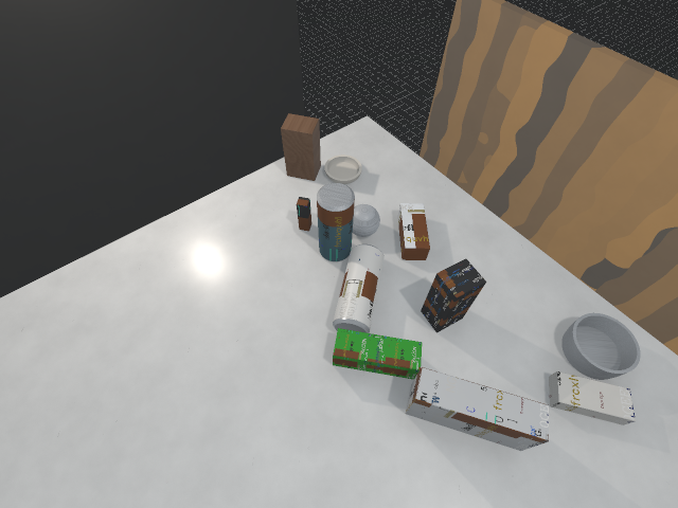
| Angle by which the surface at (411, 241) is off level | 1 degree |
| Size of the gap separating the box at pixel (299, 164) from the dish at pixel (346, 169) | 1 centimeter |
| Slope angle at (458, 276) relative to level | 0 degrees |
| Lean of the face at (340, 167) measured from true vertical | 88 degrees |
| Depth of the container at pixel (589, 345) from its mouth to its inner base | 3 centimeters |
